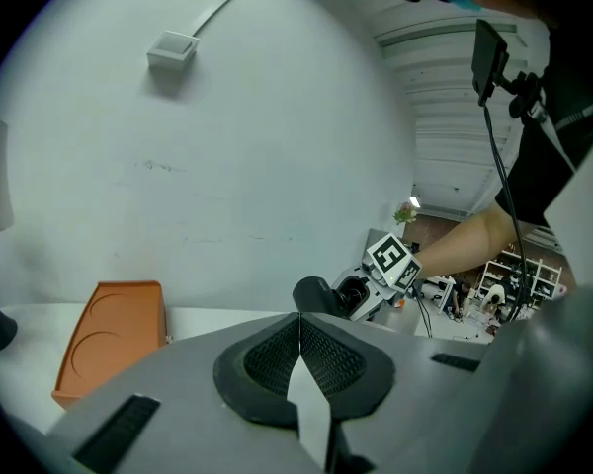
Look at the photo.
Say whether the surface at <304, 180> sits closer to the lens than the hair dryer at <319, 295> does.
No.
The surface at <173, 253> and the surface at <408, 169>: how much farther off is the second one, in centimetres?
91.8 cm.
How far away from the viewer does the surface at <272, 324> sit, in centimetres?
8.9 cm.
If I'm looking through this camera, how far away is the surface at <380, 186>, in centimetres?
80.8 cm.
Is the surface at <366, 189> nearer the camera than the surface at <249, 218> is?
No.
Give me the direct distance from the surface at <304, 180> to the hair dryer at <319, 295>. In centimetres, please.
35.5 cm.
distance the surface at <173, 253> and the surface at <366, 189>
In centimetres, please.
81.0 cm.
